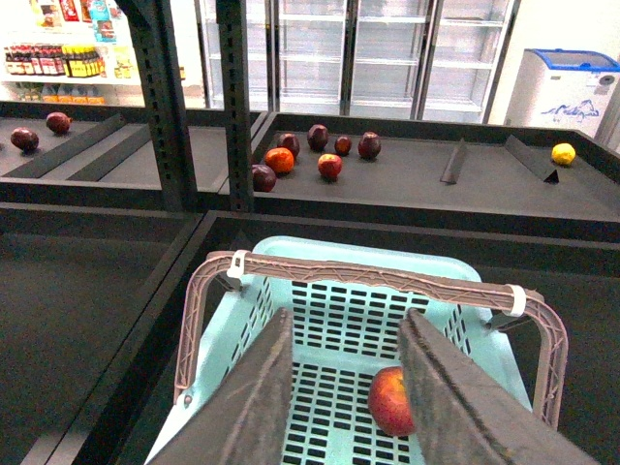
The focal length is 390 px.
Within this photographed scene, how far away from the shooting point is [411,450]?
475mm

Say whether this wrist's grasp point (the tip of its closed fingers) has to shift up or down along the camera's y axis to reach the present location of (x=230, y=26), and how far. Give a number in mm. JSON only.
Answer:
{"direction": "up", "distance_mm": 380}

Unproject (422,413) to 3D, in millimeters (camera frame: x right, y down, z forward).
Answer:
(25, 38, 83)

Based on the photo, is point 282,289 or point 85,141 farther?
point 85,141

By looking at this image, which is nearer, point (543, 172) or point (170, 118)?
point (170, 118)

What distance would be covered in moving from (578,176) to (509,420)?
1518mm

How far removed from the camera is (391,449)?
47.8cm

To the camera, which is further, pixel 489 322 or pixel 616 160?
pixel 616 160

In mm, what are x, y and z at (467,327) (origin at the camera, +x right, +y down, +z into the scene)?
(180, 103, 438)

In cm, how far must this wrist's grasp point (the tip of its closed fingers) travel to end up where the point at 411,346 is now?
2.0

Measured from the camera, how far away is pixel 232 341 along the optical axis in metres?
0.406

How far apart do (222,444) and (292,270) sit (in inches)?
9.34

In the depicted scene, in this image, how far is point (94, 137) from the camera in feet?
4.715

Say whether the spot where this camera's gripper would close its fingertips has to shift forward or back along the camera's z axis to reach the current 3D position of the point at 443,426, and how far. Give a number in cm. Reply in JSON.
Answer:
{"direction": "back", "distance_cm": 2.7}

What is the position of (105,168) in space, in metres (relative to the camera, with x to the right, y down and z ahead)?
(-0.652, -0.220, 1.226)

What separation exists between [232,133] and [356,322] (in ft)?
1.451

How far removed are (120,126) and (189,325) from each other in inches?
60.89

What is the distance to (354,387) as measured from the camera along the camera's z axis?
0.548 m

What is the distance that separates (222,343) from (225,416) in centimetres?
33.7

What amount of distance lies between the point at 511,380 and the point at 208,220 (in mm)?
633

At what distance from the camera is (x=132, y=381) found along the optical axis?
0.504 meters

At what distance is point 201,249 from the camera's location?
74.1cm

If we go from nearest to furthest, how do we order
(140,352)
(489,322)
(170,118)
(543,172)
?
(489,322) → (140,352) → (170,118) → (543,172)

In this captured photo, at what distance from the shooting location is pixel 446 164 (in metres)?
1.364

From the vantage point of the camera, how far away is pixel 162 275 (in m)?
0.659

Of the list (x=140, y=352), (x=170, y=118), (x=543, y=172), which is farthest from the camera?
(x=543, y=172)

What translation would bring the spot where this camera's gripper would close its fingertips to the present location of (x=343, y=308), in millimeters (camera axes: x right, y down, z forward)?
(40, 80, 451)
